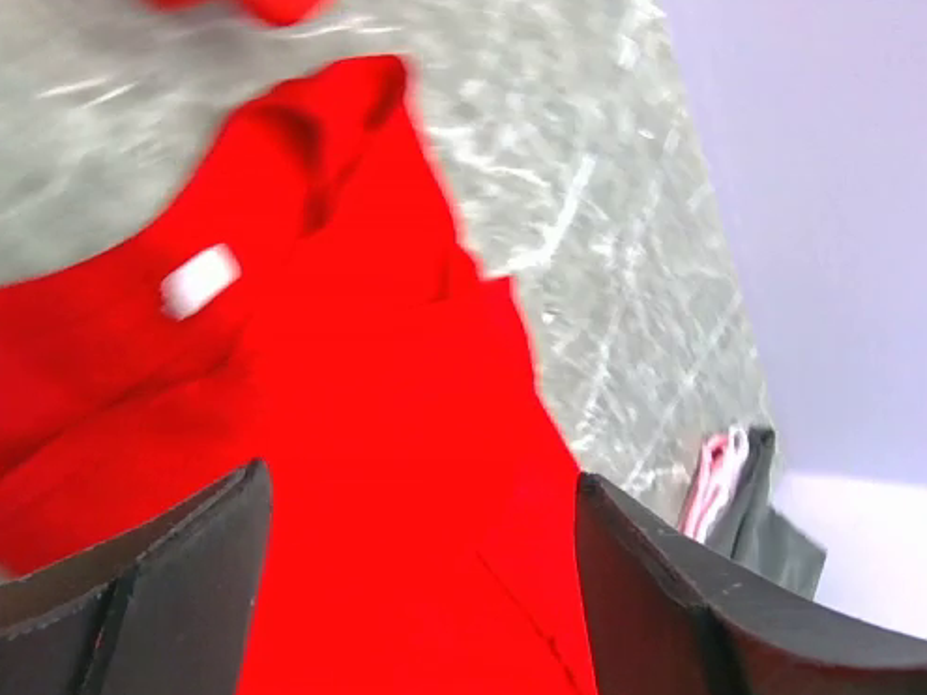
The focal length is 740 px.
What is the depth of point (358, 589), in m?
0.38
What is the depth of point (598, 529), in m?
0.13
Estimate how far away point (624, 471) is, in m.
0.62
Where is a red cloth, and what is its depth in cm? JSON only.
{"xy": [418, 660], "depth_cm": 42.5}
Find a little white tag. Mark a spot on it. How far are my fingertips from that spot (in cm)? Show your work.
Where the fingertips would meet: pixel (421, 485), depth: about 14.9 cm
Little white tag: pixel (193, 285), depth: about 28.4 cm
Forward = object depth - fingertip depth = 28.4 - 14.9 = 13.5 cm
Right of the fingertips: about -9.4 cm
Down from the fingertips: about -6.1 cm
Straight-line distance = sqrt(forward^2 + right^2 + down^2) = sqrt(13.5^2 + (-9.4)^2 + (-6.1)^2) = 17.5 cm
